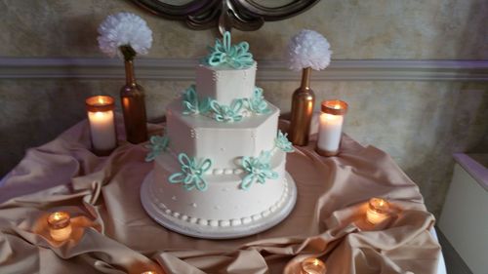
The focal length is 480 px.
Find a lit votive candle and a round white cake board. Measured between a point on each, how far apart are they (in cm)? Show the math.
Lit votive candle: pixel (101, 124), depth ≈ 130.9 cm
Round white cake board: pixel (215, 230), depth ≈ 107.1 cm
Offset across the image ≈ 40.4 cm
Depth offset = 130.9 − 107.1 = 23.8 cm
Distance = √(offset across the image² + depth offset²) = √(40.4² + 23.8²) = 46.9 cm
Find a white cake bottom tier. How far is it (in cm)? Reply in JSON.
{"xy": [220, 196], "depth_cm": 105.7}
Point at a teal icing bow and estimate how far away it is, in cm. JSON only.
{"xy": [229, 54], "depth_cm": 106.5}
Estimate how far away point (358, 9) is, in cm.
139.2
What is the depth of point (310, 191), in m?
1.248
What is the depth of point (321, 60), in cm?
126.2
